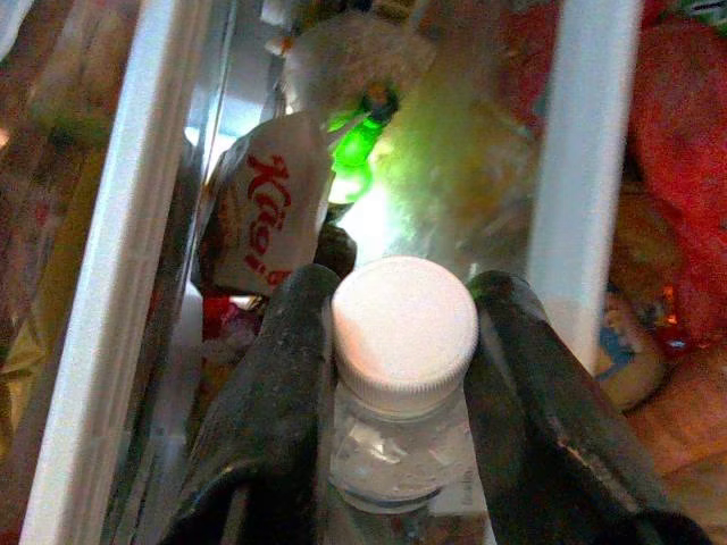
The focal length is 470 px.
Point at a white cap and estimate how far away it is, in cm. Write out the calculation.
Pixel: (404, 315)
Endpoints: (401, 257), (411, 414)
Size in pixels = √((411 − 401)² + (414 − 257)²) = 157 px
Physical size ≈ 2.9 cm
Distance = focal length × physical size / size in pixels = 470 × 2.9 / 157 = 8.7 cm
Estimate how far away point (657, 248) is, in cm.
26.3
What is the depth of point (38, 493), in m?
0.126
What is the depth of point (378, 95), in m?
0.390
